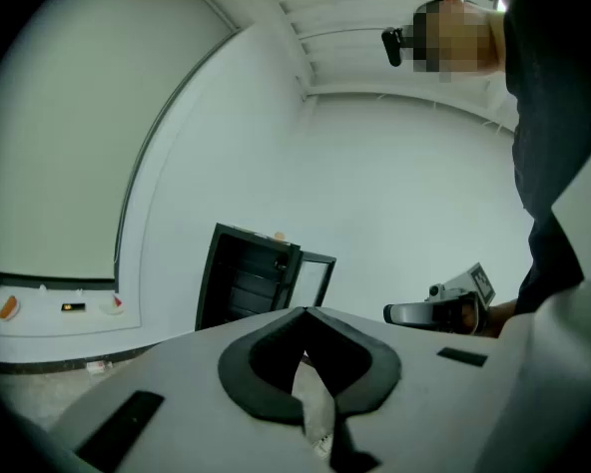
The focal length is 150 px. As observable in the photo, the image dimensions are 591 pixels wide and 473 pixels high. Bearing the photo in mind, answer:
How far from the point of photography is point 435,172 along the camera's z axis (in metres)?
0.926

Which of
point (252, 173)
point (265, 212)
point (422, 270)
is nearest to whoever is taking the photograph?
point (422, 270)

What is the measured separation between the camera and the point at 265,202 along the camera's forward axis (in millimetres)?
1394

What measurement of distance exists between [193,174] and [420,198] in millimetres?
1642

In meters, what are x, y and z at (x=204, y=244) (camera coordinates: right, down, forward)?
(-0.634, 0.060, 0.965)

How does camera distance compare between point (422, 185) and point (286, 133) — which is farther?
point (286, 133)

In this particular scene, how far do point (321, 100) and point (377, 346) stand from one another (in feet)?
7.281

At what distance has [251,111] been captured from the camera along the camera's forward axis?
97.7 cm

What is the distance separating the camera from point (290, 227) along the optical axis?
4.435 ft

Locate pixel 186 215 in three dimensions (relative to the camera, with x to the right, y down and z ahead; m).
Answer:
(-0.672, -0.129, 0.815)

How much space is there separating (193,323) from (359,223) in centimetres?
152.9

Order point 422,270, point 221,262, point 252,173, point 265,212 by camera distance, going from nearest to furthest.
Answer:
point 221,262 < point 422,270 < point 252,173 < point 265,212

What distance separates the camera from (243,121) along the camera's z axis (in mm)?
952

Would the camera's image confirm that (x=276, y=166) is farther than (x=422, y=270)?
Yes

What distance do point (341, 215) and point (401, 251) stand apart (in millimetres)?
556

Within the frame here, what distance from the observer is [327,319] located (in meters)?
0.087

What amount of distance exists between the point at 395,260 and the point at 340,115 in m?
1.567

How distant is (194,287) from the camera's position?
3.079 ft

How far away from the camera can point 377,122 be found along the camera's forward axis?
116.3cm

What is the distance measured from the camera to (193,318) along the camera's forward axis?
0.949m

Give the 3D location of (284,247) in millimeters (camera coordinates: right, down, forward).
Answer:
(-47, 47, 617)

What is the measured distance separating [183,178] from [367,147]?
1.475 metres

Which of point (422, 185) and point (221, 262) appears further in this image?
point (422, 185)
